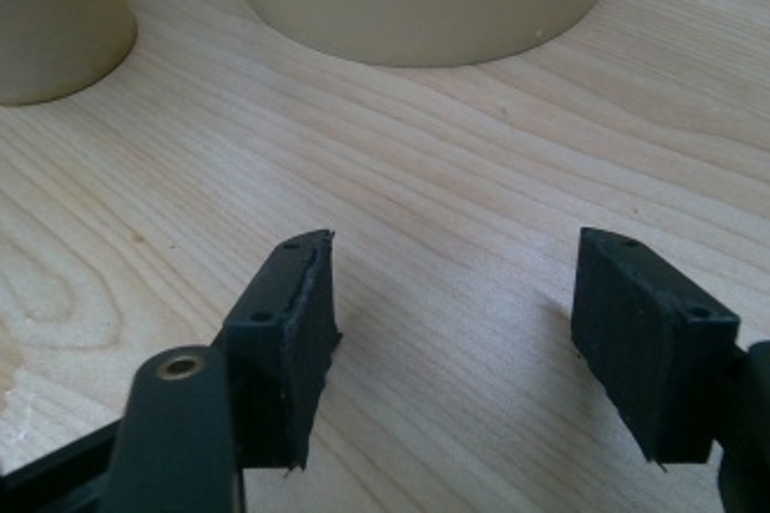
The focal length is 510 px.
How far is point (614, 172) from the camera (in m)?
0.130
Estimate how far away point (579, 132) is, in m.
0.137
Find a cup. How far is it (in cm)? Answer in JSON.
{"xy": [396, 8], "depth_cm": 13.6}
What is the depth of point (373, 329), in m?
0.108
